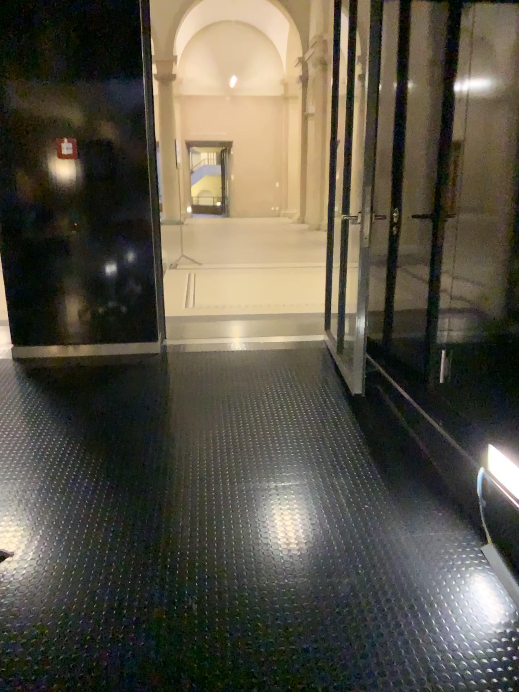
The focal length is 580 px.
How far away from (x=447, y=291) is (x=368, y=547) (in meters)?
1.63

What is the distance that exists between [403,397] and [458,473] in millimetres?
736

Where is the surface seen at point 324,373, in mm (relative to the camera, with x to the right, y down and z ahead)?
(444, 186, 3952)

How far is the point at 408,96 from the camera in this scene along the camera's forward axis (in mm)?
3511

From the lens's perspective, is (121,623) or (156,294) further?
(156,294)

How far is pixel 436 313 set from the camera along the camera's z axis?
3346mm

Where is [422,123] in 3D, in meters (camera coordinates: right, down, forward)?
(1.01, -1.37, 3.57)

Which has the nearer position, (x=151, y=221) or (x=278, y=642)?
(x=278, y=642)

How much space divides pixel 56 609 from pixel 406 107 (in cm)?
327

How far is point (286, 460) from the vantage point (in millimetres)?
2903

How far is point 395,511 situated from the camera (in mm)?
2490

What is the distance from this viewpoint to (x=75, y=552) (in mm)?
2238

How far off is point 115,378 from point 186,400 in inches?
26.3

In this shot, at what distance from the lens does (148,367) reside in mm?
4087

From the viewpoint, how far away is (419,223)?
3662 millimetres

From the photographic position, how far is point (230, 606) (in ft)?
6.52

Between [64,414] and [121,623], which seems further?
[64,414]

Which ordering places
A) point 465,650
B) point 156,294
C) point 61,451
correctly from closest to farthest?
point 465,650 < point 61,451 < point 156,294

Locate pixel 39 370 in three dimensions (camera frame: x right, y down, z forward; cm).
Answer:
(-154, 17, 407)

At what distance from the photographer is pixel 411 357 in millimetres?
3642

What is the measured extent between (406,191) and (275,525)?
2.37m

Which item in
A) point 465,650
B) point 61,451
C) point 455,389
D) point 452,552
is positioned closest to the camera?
point 465,650

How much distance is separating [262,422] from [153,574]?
129 centimetres
